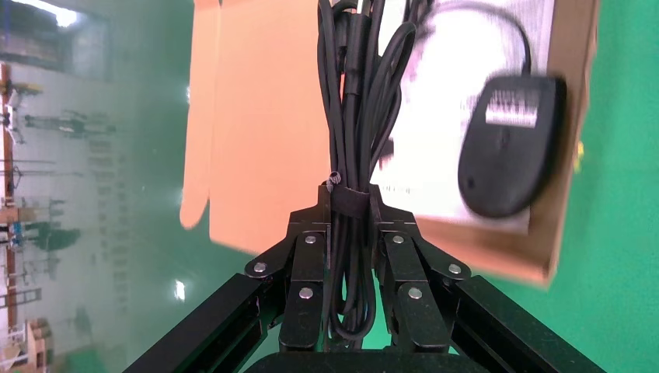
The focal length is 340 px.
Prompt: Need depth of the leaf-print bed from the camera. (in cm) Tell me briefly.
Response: I don't see any leaf-print bed in this image.

Prompt: i need the depth for the mouse
(in cm) Tell me briefly.
Response: It's 23.7 centimeters away.

